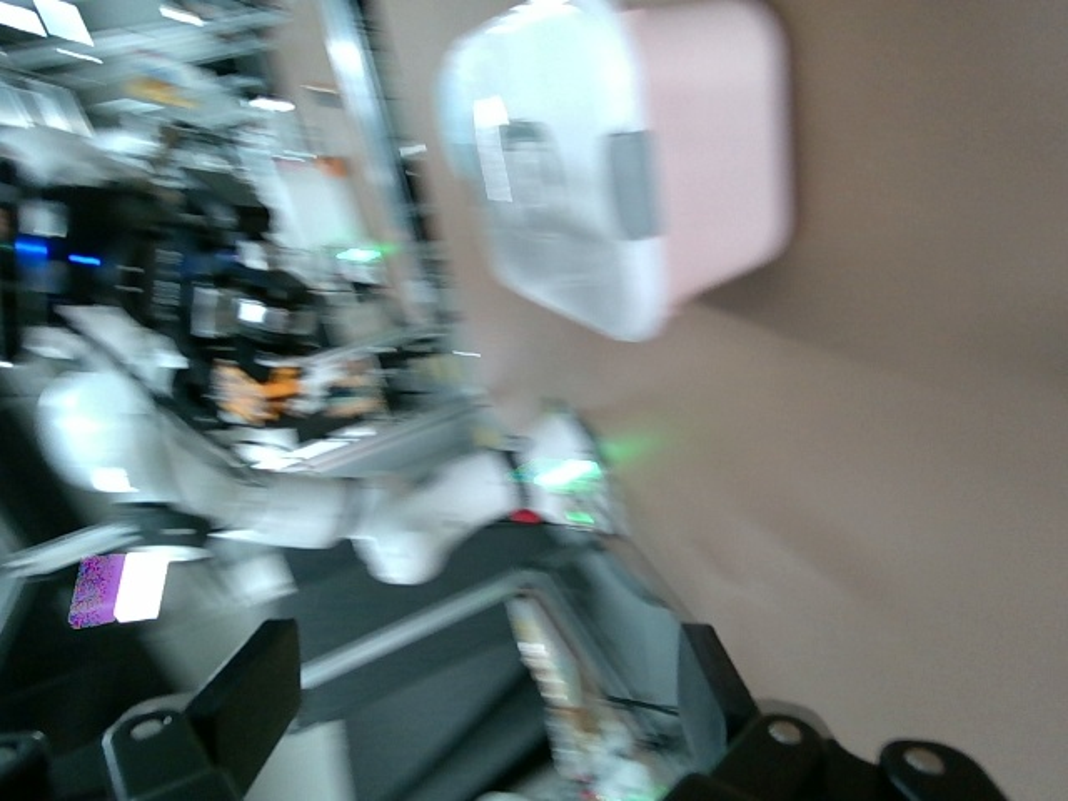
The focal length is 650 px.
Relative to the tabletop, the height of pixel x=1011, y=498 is 0 centimetres.
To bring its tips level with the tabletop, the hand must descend 34 centimetres.
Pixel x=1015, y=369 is 0 centimetres above the tabletop.
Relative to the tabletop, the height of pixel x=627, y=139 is 14 centimetres.
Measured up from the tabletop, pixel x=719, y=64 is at 6 centimetres.
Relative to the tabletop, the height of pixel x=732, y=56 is 5 centimetres.
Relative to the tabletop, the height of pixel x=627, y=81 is 13 centimetres.
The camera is 36 centimetres above the tabletop.
